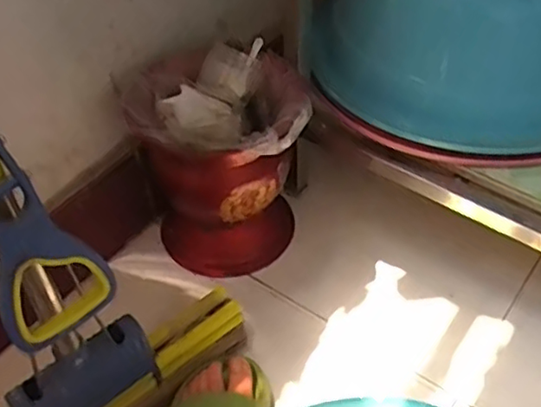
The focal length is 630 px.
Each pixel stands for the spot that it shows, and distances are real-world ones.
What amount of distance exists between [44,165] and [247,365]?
1.087 feet

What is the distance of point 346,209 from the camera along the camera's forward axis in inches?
36.77

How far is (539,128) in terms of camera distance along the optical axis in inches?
30.25

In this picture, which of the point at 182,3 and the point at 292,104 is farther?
the point at 182,3

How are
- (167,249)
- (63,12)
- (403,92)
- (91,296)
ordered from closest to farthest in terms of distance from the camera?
1. (91,296)
2. (63,12)
3. (403,92)
4. (167,249)

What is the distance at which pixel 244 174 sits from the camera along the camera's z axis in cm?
75.7

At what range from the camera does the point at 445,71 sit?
79.2 cm

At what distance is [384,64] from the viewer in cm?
81.5

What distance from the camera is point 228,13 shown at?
92.6cm

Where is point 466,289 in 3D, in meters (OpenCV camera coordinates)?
(0.253, 0.111, 0.821)

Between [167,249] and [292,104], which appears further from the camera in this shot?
[167,249]

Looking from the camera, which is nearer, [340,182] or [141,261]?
[141,261]

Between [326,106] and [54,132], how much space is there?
343 millimetres

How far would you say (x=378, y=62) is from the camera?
815 millimetres

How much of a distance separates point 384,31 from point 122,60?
13.15 inches

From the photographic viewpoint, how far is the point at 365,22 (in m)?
0.81

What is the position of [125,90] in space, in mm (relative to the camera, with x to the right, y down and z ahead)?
(-180, -140, 785)

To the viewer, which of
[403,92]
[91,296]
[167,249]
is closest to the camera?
[91,296]

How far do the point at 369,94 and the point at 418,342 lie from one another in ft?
1.03

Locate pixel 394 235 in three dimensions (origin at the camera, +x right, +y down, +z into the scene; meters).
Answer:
(0.174, 0.045, 0.896)

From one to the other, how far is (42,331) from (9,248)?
2.88 inches

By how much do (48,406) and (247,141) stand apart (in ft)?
1.10

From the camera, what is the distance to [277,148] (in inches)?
27.41
